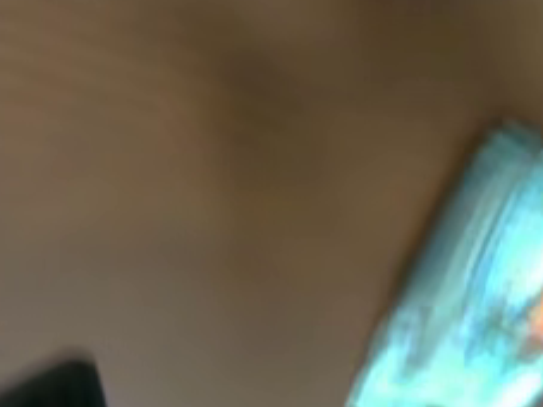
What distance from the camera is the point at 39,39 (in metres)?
0.33

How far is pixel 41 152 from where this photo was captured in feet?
1.04

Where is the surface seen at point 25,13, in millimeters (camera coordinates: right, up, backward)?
(-92, 74, -326)

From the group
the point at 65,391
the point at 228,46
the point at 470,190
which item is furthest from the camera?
the point at 228,46

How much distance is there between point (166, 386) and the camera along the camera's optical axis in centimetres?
30.5

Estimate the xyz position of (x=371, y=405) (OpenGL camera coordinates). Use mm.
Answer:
(39, -77, -307)

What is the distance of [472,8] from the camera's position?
0.34 meters

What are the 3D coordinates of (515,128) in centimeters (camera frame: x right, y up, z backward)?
(10.7, 3.3, -33.3)

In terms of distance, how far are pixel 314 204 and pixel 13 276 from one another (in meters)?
0.11

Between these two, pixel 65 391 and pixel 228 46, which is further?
pixel 228 46

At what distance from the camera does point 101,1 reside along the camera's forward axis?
1.081 ft

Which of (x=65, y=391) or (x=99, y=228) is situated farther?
(x=99, y=228)

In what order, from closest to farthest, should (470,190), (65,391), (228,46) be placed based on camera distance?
(65,391), (470,190), (228,46)

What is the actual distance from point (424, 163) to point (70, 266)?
14.0 centimetres

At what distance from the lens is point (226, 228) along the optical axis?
31.7cm

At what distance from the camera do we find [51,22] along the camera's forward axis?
327mm

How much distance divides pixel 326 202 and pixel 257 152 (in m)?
0.03

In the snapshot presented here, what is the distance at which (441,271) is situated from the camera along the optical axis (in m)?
0.29

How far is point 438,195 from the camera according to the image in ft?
1.07

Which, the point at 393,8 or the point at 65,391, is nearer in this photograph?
the point at 65,391

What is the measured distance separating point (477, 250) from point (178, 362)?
0.12 metres

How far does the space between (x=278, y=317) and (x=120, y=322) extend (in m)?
0.06

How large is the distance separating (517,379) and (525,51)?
0.15m
